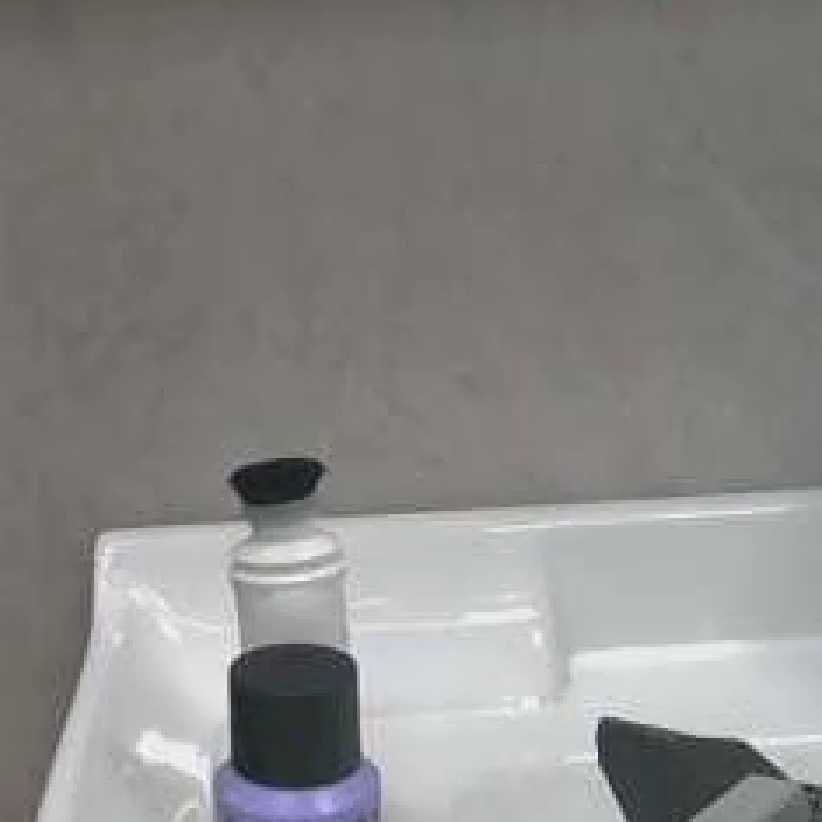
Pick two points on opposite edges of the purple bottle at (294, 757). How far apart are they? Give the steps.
Real span ≈ 3.3 cm
Edge pixels: (232, 757), (362, 757)
Span in the image = 362 − 232 = 130 px
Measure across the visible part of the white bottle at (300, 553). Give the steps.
Real span ≈ 3.6 cm
Edge pixels: (231, 557), (339, 552)
Span in the image = √((339 − 231)² + (557 − 552)²) = 108 px
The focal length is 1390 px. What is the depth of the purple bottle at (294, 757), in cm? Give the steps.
Depth = focal length × real span ÷ span in the image = 1390 × 3.3 ÷ 130 = 35.3 cm
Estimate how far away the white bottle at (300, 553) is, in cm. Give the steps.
Depth = focal length × real span ÷ span in the image = 1390 × 3.6 ÷ 108 = 46.3 cm
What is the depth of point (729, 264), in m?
0.66
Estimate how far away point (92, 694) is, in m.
0.57
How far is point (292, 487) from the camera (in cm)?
46.6
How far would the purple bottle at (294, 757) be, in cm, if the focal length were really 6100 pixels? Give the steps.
Depth = focal length × real span ÷ span in the image = 6100 × 3.3 ÷ 130 = 154.8 cm
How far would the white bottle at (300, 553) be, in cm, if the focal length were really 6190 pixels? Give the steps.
Depth = focal length × real span ÷ span in the image = 6190 × 3.6 ÷ 108 = 206.3 cm
